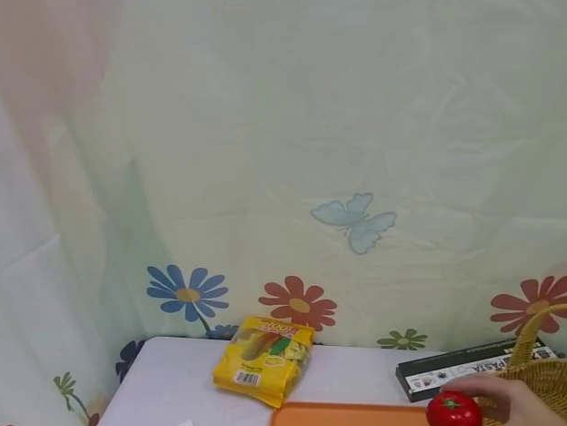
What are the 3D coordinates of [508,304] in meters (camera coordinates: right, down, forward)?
(0.393, 0.176, 0.717)

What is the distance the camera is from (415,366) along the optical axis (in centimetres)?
71.2

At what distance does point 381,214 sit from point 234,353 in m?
0.38

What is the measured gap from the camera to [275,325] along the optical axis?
0.81 m

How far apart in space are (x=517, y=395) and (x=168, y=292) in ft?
1.97

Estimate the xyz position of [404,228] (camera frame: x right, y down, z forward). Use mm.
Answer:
(180, 25, 632)

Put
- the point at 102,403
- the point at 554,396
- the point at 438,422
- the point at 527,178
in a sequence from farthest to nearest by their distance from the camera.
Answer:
the point at 102,403 → the point at 554,396 → the point at 527,178 → the point at 438,422

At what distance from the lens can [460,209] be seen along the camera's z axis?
60.5 centimetres

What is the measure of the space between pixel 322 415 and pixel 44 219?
21.20 inches

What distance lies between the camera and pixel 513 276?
26.80 inches

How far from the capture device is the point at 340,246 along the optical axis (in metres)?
0.68

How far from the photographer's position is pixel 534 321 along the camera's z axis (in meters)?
0.59

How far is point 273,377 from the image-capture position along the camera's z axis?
2.298 feet

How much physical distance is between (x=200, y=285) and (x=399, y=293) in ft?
1.16

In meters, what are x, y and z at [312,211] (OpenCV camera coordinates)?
(0.045, -0.002, 0.649)

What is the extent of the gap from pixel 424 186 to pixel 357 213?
10.5 cm

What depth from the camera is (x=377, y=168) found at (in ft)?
1.90

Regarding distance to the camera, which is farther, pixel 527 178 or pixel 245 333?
pixel 245 333

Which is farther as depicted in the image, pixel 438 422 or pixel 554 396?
pixel 554 396

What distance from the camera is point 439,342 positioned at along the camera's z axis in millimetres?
781

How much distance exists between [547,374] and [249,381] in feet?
1.66

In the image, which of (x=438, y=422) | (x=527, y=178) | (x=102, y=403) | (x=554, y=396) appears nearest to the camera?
(x=438, y=422)
